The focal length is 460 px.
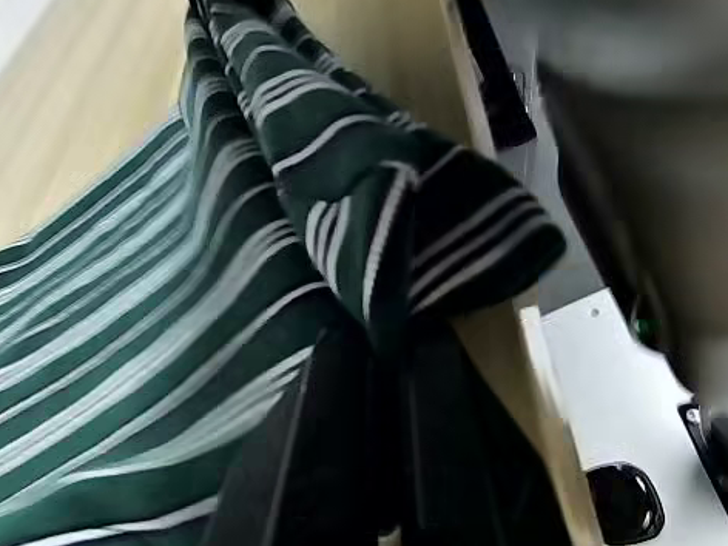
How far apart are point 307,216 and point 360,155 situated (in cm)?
1.9

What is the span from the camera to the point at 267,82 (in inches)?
5.57

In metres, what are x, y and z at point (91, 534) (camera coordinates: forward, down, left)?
(0.137, 0.076, 0.079)

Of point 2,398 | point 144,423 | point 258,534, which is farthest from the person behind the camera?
point 2,398

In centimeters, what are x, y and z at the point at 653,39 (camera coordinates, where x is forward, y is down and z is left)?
(11.3, -5.7, -7.1)

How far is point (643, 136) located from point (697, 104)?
0.57 inches

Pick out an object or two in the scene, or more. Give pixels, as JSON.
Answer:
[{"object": "cloth", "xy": [337, 199]}]

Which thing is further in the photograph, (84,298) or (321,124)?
(84,298)

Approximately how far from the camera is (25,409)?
22.2 centimetres

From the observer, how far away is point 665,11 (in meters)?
0.109

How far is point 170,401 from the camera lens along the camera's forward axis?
161 mm

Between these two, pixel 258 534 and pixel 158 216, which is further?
pixel 158 216

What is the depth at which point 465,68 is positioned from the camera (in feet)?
0.616

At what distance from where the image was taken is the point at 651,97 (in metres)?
0.120

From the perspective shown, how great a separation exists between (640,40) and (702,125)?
0.027 m

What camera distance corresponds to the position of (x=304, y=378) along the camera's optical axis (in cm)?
7.3

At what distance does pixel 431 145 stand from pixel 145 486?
0.411 ft

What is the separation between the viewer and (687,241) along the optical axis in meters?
0.137
